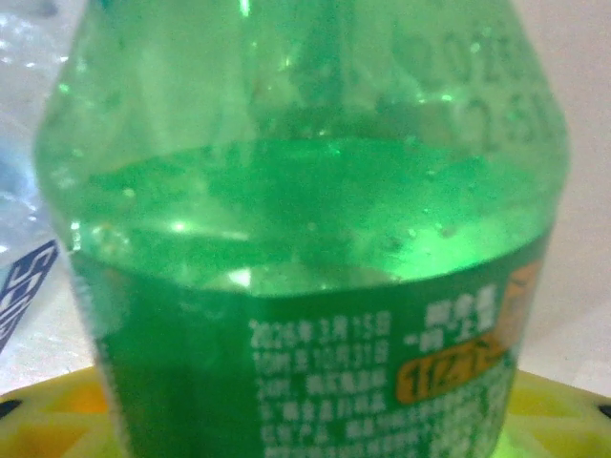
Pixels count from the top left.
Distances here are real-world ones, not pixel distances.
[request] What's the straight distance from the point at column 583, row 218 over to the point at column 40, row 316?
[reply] approx. 5.6 in
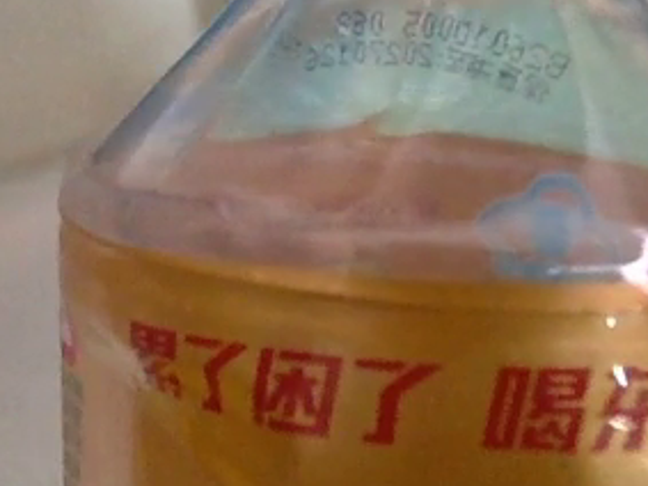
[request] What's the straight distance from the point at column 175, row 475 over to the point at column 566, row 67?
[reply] approx. 1.7 in
